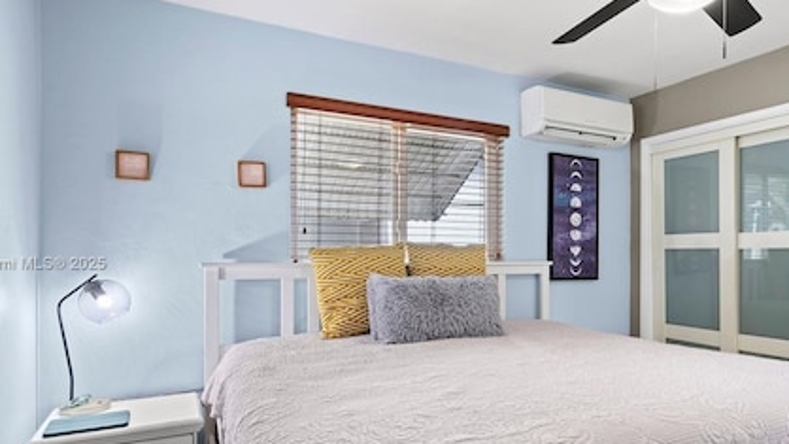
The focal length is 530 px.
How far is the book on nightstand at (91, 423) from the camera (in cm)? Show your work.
Opposite edges: (44, 428), (130, 416)
True size ≈ 31.8 cm
Size in the image = √((130 - 44)² + (428 - 416)²) = 87 px
Distance = focal length × true size / size in the image = 530 × 31.8 / 87 = 193.7 cm
